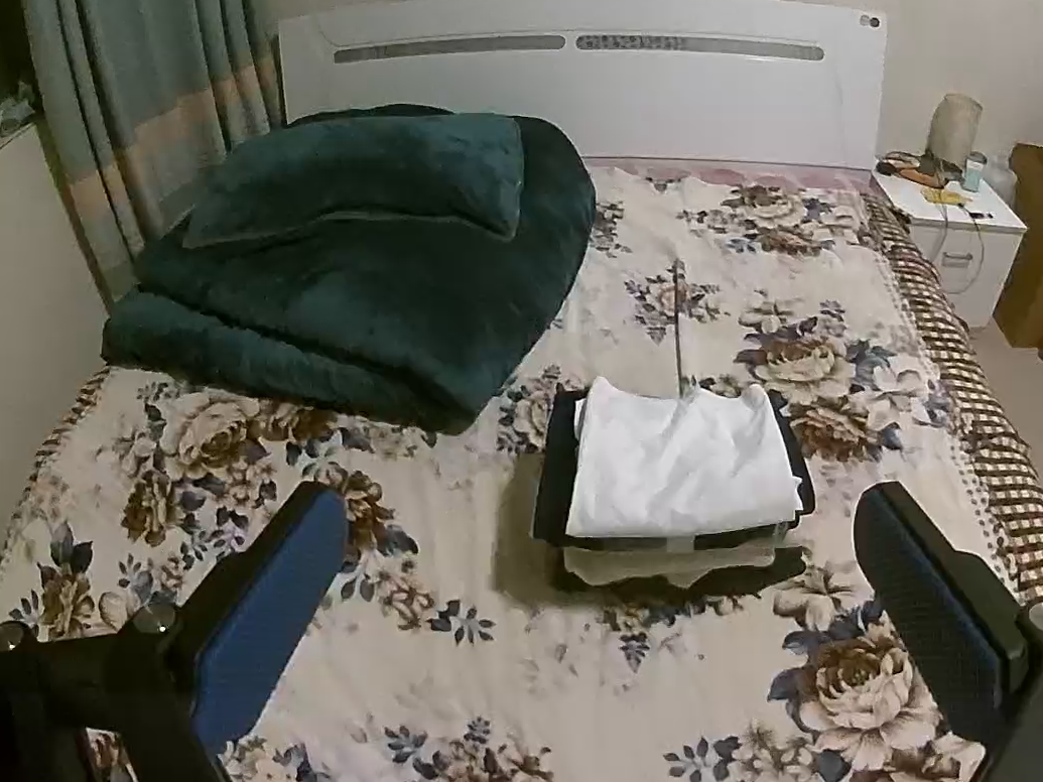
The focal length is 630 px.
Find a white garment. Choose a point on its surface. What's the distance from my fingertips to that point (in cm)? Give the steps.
Where the fingertips would meet: pixel (591, 474), depth ≈ 13.1 cm
White garment: pixel (695, 465), depth ≈ 63.9 cm
Forward = object depth - fingertip depth = 63.9 - 13.1 = 50.8 cm
Right of the fingertips ≈ 10.9 cm
Down from the fingertips ≈ 12.7 cm
Total distance = √(forward² + right² + down²) = √(50.8² + 10.9² + 12.7²) = 53.5 cm
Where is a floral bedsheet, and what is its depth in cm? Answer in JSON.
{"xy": [472, 747], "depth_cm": 54.2}
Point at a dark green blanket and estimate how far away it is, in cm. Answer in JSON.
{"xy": [404, 318], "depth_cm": 90.8}
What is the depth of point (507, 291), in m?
1.034
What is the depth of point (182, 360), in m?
0.926
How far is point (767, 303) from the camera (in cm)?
117.1
